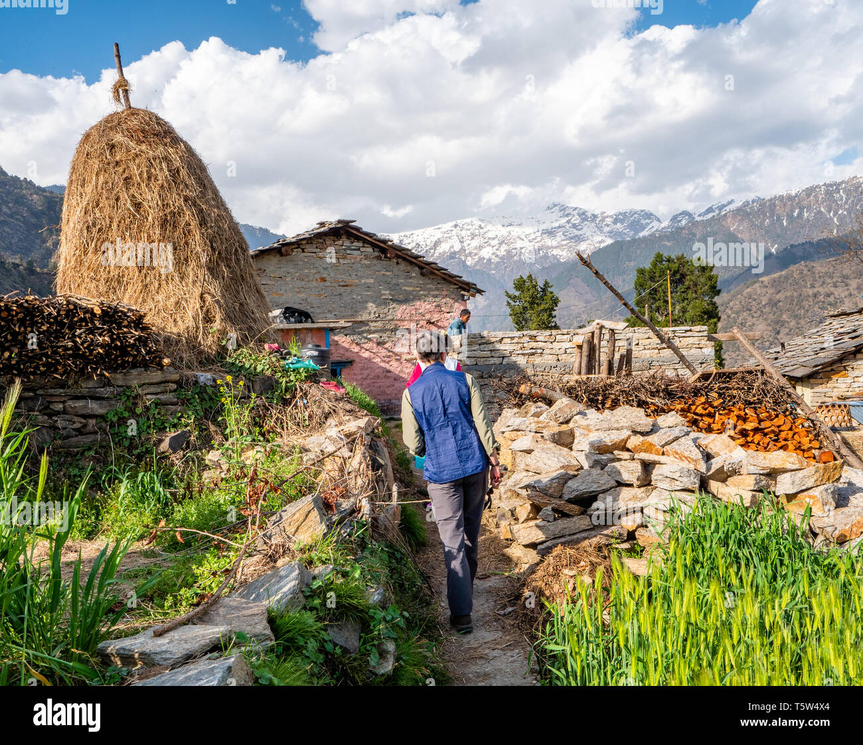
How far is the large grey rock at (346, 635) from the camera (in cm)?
285.4
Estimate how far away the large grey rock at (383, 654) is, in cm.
292.2
